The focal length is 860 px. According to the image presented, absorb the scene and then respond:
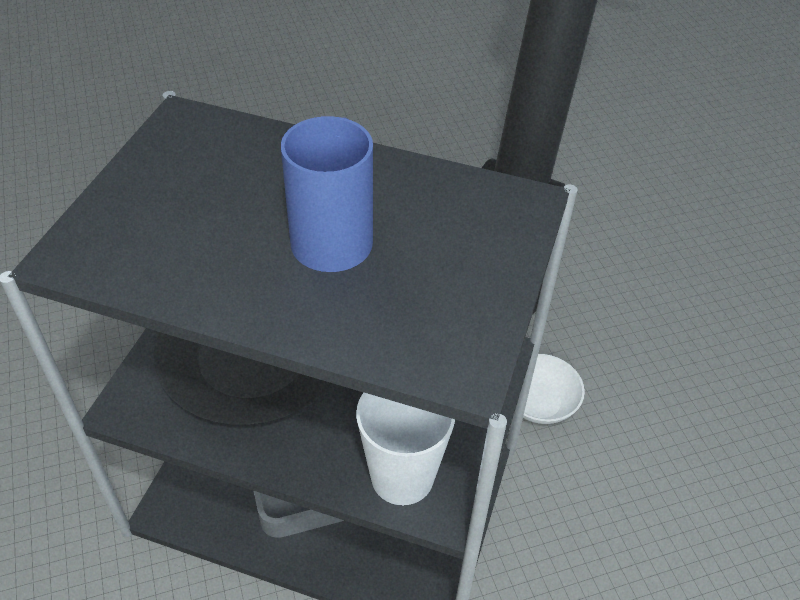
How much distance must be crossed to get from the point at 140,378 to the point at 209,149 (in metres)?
0.27

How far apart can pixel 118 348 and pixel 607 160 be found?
35.76 inches

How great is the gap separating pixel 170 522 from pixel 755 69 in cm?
145.1

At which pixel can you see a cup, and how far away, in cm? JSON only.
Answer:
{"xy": [401, 436], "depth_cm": 84.9}

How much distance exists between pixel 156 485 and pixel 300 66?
3.166ft

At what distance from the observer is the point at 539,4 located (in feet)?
3.29

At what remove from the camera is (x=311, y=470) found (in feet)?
2.79

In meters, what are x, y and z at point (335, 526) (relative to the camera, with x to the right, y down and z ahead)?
(-0.080, 0.279, 1.054)

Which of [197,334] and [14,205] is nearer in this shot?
[197,334]

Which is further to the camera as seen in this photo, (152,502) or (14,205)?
(14,205)

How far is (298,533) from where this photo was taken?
1.05 metres

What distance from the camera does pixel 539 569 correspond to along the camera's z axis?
1.04 meters

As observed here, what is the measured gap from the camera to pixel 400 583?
1.01 m

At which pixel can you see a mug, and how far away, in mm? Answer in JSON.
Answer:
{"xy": [329, 198], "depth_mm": 659}

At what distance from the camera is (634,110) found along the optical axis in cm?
166.2

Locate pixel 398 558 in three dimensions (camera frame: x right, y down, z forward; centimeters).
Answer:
(-0.2, 31.1, 102.9)

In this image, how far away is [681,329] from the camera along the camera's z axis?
129.7cm

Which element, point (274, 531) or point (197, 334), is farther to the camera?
point (274, 531)

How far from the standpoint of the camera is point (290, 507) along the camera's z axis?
1.07 meters
